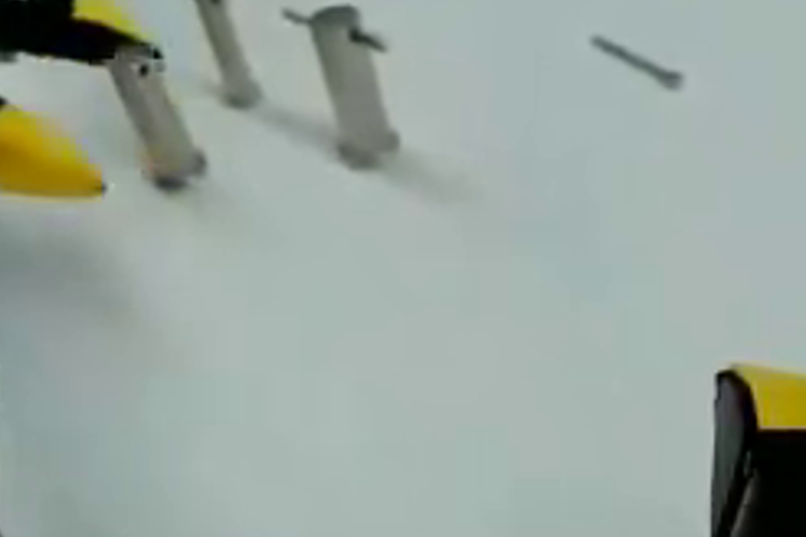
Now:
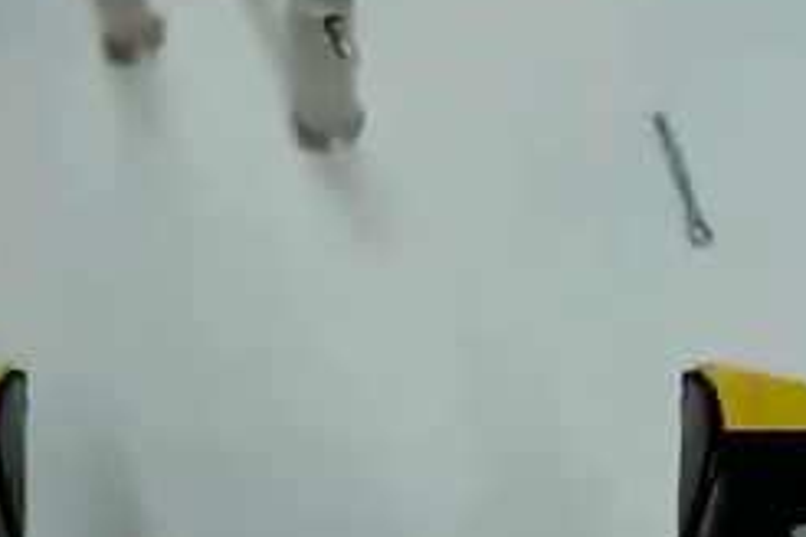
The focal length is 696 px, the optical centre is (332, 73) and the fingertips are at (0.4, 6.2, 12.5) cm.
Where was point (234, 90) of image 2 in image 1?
[279, 163]
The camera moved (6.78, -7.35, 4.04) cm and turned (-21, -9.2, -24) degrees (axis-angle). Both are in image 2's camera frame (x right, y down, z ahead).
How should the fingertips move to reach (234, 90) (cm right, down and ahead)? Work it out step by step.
Match in image 1: (279, 163)
Lens distortion: small
Corrected for the turn = (279, 163) rotated by (21, 9.2, 24) degrees = (410, -95)
Parallax in y = -95 − 90 = -185 px
Pixels from centre = -95 − 73 = -168 px
Depth = (focal length × move down − pixels from centre × move ahead) ÷ parallax = (696 × (-7.35) − (-168) × 4.04) ÷ (-185) = (-5115.6 − (-678.72)) ÷ (-185) = -4436.88 ÷ (-185) = 24.0 cm
Right of the camera = (x − centre x) × depth ÷ focal length = (234 − 332) × 24.0 ÷ 696 = -3.4 cm
Down from the camera = (y − centre y) × depth ÷ focal length = (90 − 73) × 24.0 ÷ 696 = 0.6 cm
From the fingertips = (right, down, depth) − fingertips = (-3.4, 0.6, 24.0) − (0.4, 6.2, 12.5) = (-3.8, -5.6, 11.5) cm
If I closed now, would that point be between the fingertips? no
